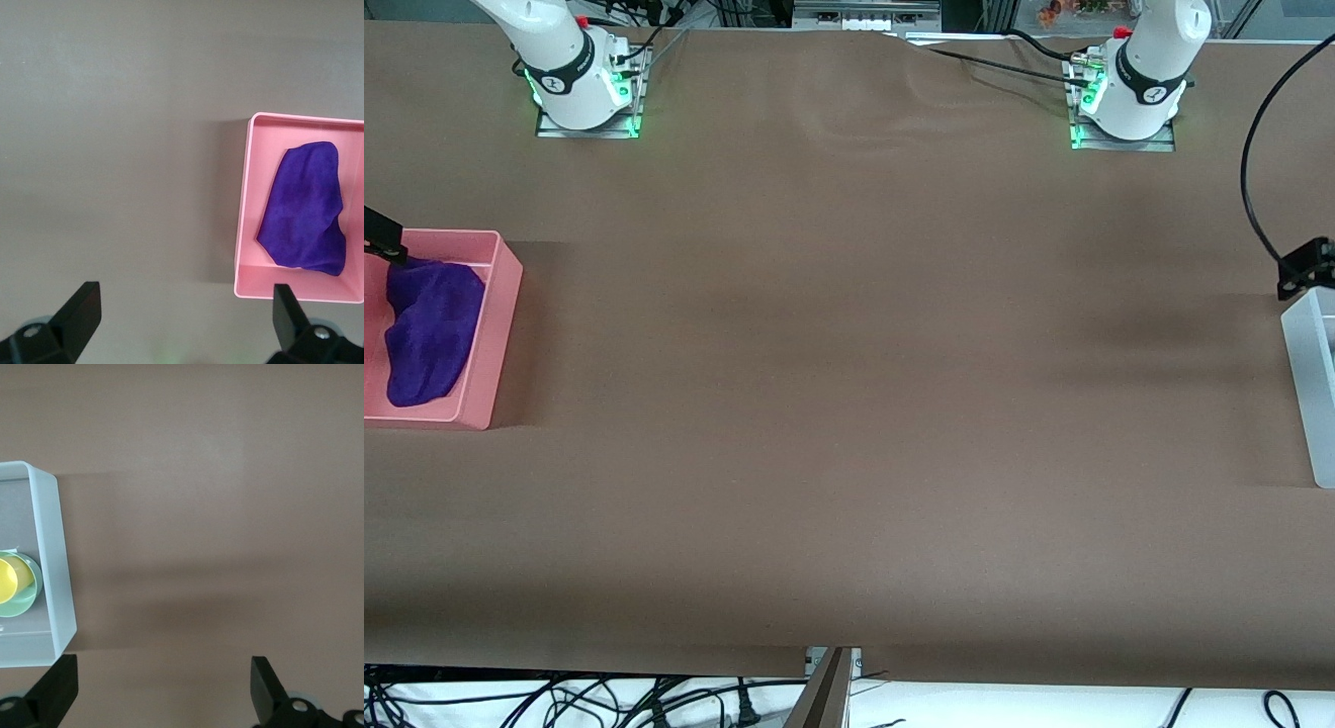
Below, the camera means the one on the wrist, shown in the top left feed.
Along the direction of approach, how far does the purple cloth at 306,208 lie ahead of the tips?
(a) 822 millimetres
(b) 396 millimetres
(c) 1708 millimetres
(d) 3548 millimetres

b

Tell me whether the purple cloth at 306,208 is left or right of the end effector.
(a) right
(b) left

a

